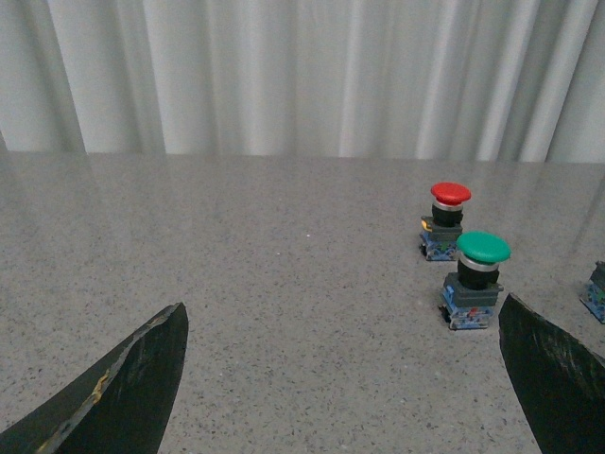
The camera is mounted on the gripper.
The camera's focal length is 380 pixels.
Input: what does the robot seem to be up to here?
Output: it looks like it's reaching toward the button-like objects on the table, maybe to press or grab one.
Input: Quick one: depth of the spot at pixel (25, 82) (centimeters)?
Output: Maybe 64.1 cm.
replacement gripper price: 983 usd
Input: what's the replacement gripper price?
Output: 983 usd
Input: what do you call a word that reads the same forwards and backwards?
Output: it's called a palindrome.
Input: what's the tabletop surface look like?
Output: it's greyish-brown with fine speckles all over.
Input: Depth difference? the spot at pixel (345, 148) vs. the spot at pixel (146, 189). (Unit: centimeters)
Output: About 12.6 cm further away.
Input: Does the green button near (482, 249) lie beyond 12 cm of the camera? True or false?
Output: true
Input: I'd like to know the distance between the green button near (482, 249) and the spot at pixel (337, 43). (Unit: centimeters)
Output: It's about 46.5 cm.
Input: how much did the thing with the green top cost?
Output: can't tell from the photo
